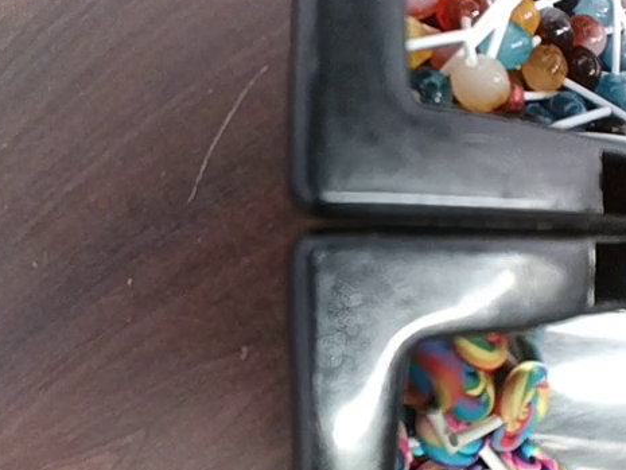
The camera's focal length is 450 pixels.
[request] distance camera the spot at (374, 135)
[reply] I'd estimate 0.038m.
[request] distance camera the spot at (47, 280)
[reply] I'd estimate 0.160m.
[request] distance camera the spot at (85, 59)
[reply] I'd estimate 0.160m.
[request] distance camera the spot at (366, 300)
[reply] I'd estimate 0.039m.
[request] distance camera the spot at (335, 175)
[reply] I'd estimate 0.038m.
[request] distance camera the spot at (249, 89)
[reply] I'd estimate 0.157m.
